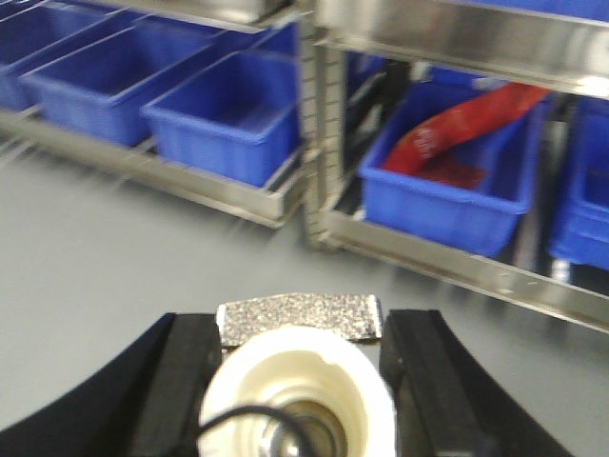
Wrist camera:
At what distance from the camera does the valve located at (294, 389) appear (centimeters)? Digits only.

11.4

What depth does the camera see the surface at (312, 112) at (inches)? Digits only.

44.3

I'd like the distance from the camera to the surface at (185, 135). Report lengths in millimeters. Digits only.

1324

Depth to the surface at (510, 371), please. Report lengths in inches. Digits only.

45.5

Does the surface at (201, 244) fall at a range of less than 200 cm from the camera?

yes

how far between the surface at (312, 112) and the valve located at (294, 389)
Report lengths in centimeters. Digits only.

104.9

